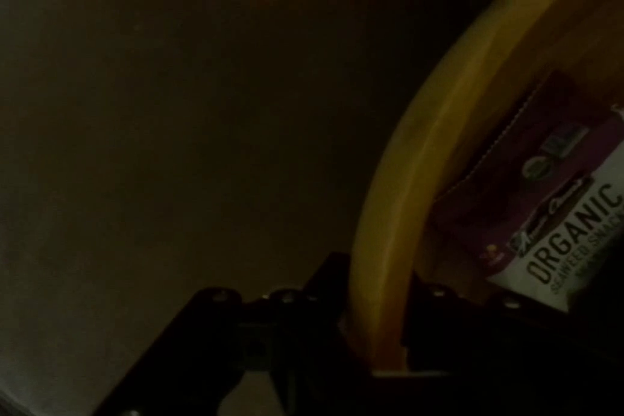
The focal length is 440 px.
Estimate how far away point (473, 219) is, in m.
0.20
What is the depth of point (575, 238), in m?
0.19
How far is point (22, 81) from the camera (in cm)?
25.6
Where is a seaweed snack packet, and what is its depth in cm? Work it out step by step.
Pixel: (537, 211)
Opposite edges: (486, 275), (616, 107)
Size in the image = sqrt((616 - 486)**2 + (275 - 107)**2) = 212 px
True size ~ 8.8 cm
Depth = focal length * true size / size in the image = 440 * 8.8 / 212 = 18.3 cm
